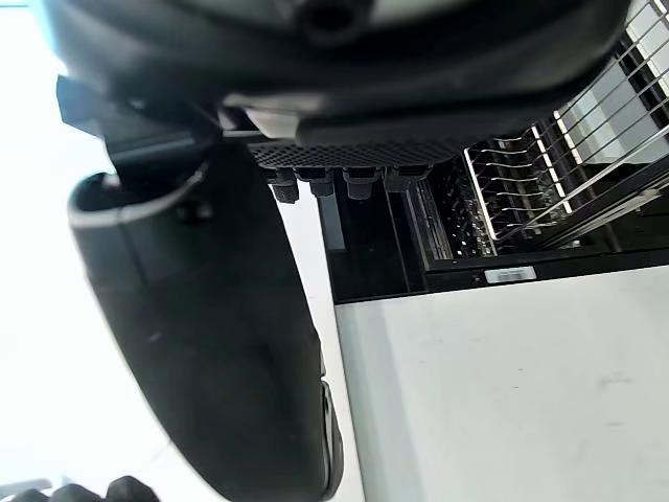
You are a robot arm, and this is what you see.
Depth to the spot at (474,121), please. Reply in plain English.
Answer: The z-distance from the camera to the spot at (474,121) is 6 cm.
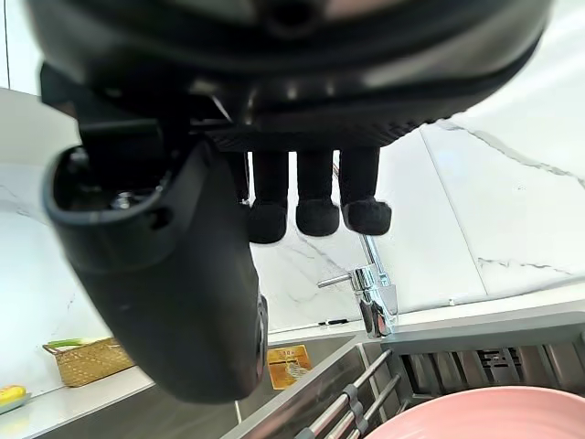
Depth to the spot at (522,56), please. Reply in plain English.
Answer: The z-distance from the camera to the spot at (522,56) is 5 cm.
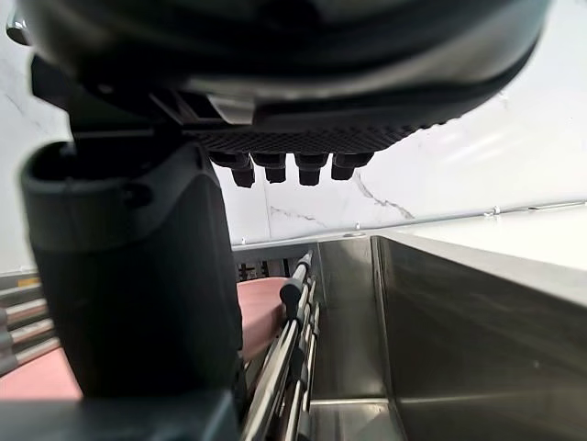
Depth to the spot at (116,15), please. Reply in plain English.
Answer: The z-distance from the camera to the spot at (116,15) is 4 cm.
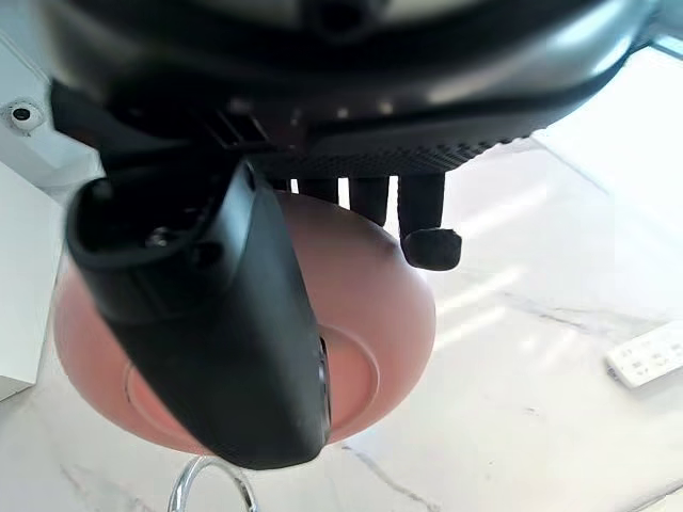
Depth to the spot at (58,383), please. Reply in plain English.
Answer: The z-distance from the camera to the spot at (58,383) is 87 cm.
